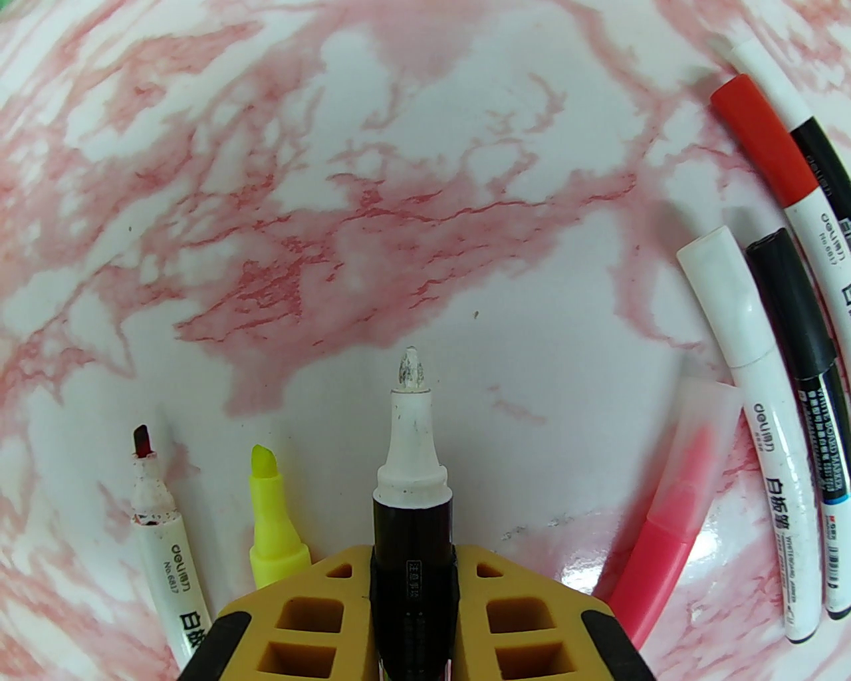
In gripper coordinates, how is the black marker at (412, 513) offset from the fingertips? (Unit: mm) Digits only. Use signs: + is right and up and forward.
(5, 24, -10)
